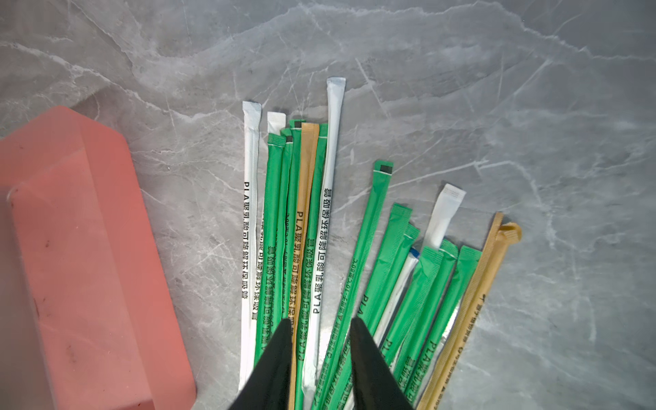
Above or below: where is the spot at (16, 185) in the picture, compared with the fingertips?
above
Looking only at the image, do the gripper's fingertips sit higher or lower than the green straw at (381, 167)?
lower
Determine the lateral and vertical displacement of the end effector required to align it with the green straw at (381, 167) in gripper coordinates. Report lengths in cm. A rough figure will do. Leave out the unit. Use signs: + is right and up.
(4, 3)
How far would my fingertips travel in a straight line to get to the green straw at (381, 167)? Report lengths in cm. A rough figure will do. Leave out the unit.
11
